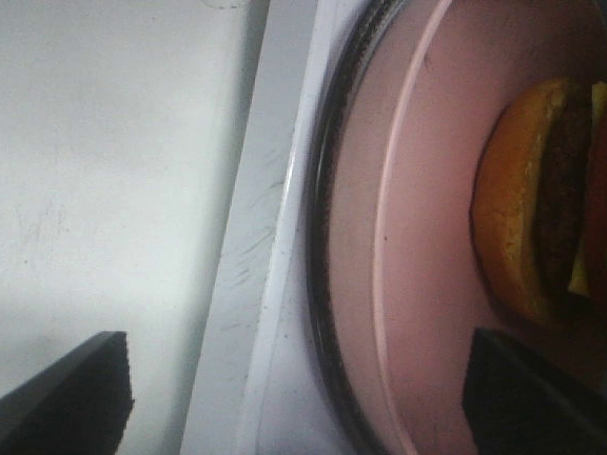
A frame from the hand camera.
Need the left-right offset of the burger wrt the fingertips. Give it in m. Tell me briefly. From here, 0.095 m to the right.
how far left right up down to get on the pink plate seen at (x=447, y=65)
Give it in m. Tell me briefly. Just 0.057 m to the right and 0.060 m up.
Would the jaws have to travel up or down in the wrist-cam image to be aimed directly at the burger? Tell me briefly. Up.
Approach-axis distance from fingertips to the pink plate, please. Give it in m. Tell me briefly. 0.101 m or so.
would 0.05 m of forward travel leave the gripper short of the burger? yep
